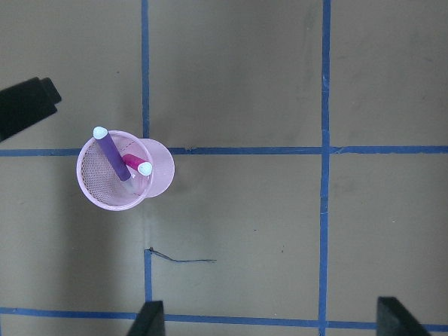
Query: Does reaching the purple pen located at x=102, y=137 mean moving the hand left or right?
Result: Left
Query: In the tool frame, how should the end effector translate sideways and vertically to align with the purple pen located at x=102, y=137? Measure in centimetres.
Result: 14 cm left, 8 cm up
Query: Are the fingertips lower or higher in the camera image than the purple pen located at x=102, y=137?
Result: Lower
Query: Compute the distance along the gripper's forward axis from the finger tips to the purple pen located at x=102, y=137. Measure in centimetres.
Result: Approx. 18 cm
